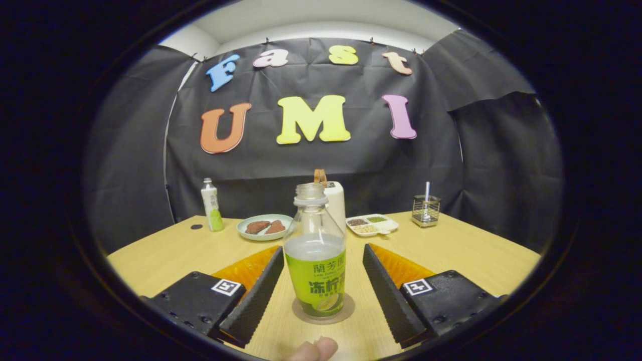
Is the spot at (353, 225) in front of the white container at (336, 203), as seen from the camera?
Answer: No
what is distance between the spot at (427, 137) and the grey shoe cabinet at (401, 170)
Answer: This image doesn't seem to have a grey shoe cabinet in it.
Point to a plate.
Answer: (265, 227)
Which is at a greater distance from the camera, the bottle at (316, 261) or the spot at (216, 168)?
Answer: That would be the spot at (216, 168).
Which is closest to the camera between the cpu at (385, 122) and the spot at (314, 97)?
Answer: I can't tell, because I don't see any cpu.
